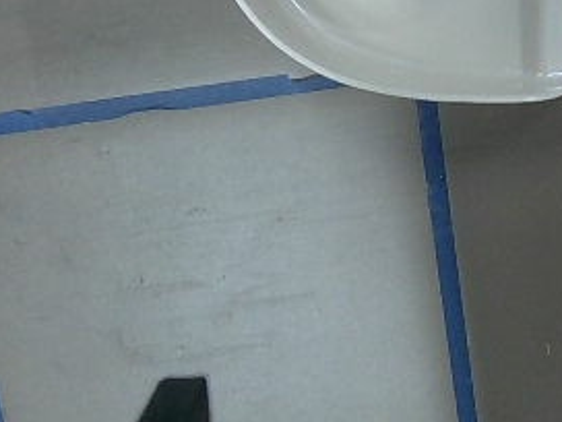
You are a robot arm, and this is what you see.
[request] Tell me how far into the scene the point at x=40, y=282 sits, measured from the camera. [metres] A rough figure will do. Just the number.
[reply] 0.49
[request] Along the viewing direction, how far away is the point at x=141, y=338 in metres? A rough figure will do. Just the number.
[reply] 0.49
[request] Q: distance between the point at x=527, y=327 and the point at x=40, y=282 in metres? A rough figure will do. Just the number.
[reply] 0.24
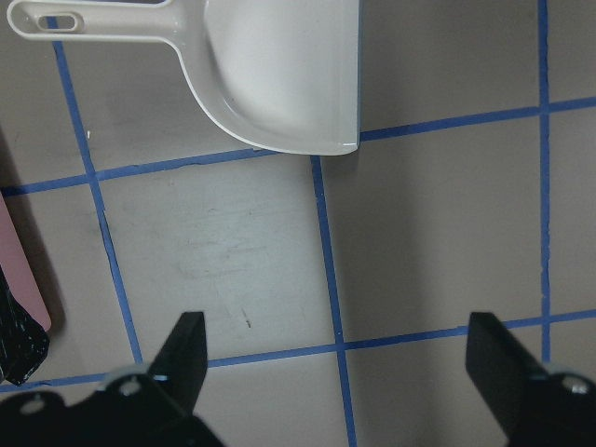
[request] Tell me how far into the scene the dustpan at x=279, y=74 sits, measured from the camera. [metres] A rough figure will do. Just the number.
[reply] 0.43
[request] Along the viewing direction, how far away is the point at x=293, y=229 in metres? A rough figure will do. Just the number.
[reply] 0.47
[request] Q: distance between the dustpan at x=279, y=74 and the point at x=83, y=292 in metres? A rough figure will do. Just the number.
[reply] 0.32
